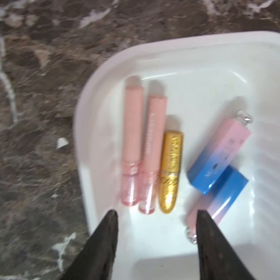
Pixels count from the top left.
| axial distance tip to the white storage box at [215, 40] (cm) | 6 |
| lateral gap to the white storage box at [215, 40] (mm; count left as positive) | -34 |
